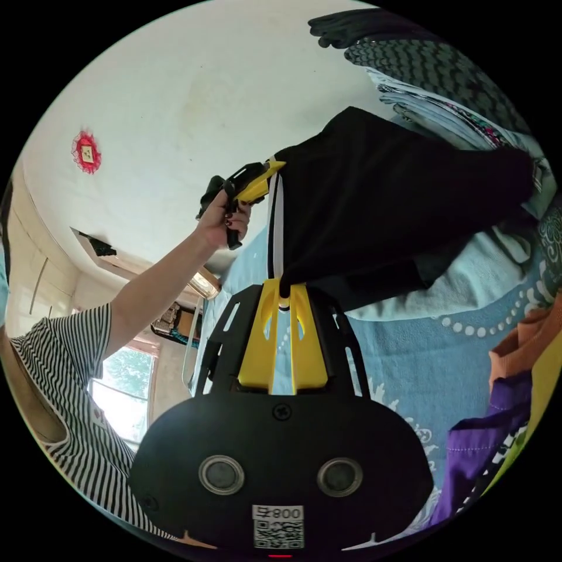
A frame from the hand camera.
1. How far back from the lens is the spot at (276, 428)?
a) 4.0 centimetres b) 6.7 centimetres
a) 4.0 centimetres
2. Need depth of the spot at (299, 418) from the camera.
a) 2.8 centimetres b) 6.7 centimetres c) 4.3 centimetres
c) 4.3 centimetres
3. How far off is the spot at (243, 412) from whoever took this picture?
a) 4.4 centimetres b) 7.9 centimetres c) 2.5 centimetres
a) 4.4 centimetres
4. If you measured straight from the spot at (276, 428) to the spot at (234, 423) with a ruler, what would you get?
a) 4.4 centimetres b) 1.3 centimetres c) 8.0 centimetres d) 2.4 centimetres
b) 1.3 centimetres
